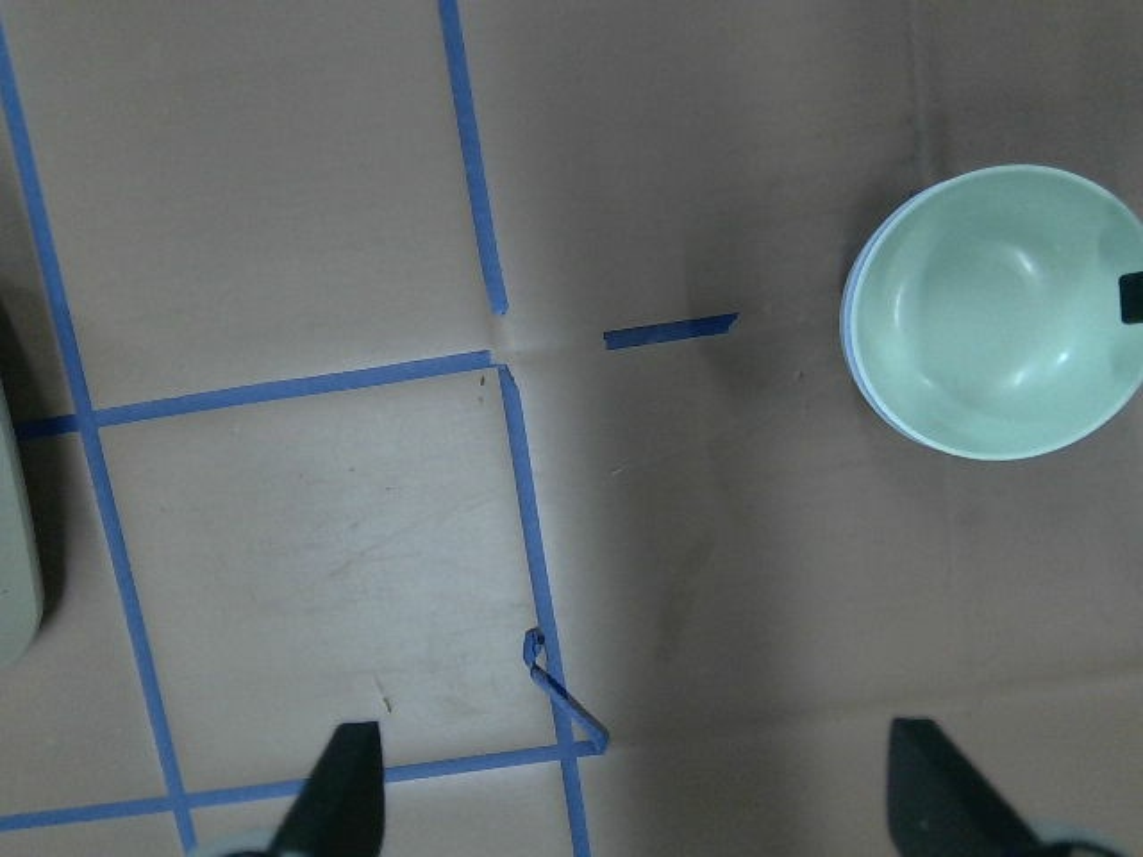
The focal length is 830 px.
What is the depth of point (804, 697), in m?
0.49
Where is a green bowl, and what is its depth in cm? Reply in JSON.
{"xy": [990, 343], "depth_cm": 44.6}
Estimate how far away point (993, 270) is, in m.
0.44
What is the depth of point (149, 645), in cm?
48.7
